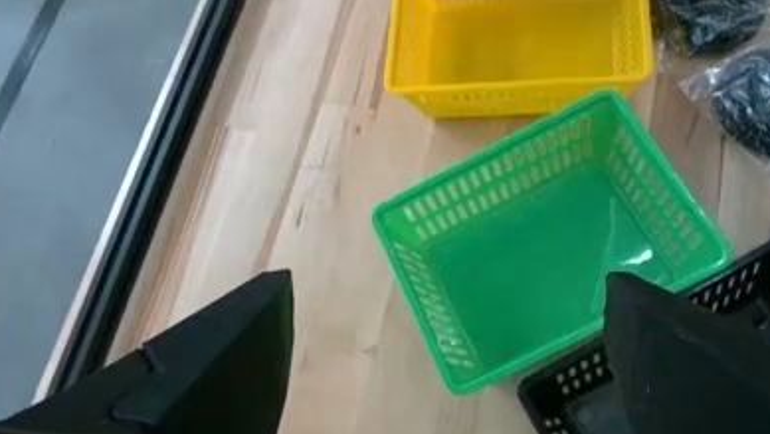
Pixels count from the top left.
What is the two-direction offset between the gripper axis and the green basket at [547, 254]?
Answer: 0.080 meters to the right, then 0.104 meters down
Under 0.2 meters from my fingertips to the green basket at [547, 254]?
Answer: No
